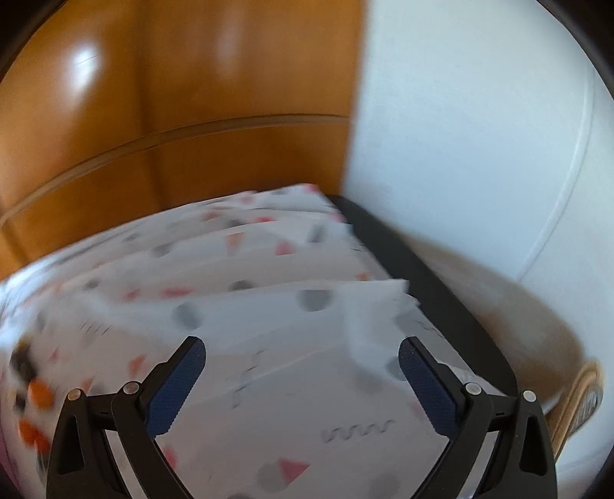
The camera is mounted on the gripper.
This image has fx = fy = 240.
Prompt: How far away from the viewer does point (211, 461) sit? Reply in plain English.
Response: It's 14.9 centimetres away.

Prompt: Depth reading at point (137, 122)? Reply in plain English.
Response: It's about 24.8 centimetres away.

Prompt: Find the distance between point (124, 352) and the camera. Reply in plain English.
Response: 21.1 centimetres or so.

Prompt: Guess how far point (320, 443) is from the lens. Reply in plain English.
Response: Its depth is about 17.2 centimetres.

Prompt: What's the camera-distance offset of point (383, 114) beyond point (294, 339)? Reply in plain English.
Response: by 12.3 centimetres

